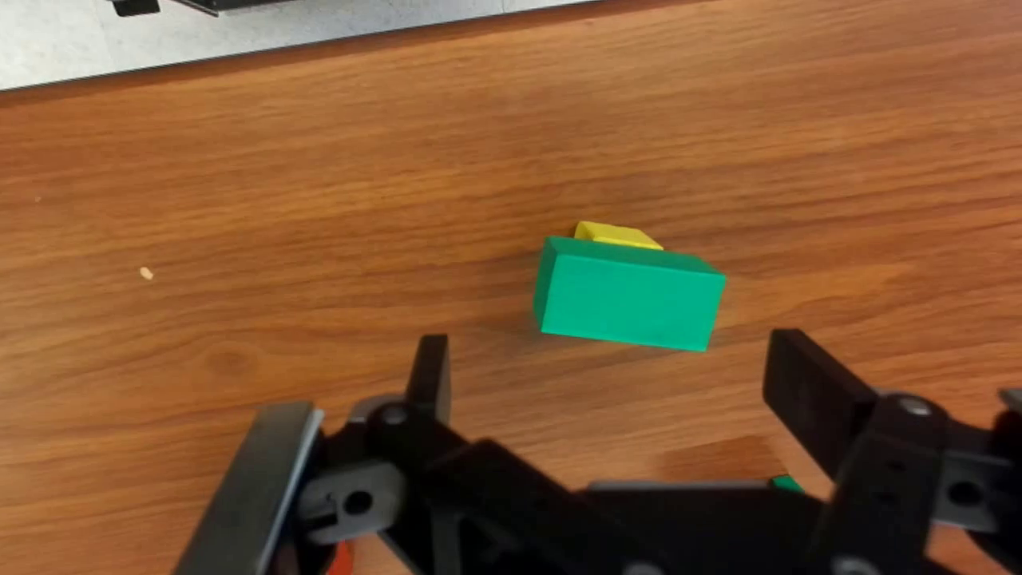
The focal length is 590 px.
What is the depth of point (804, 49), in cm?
23.9
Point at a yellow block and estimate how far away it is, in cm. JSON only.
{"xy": [615, 234], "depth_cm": 23.6}
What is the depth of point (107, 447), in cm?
27.1
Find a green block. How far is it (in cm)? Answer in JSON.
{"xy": [631, 299], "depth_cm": 20.1}
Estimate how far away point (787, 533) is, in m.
0.085
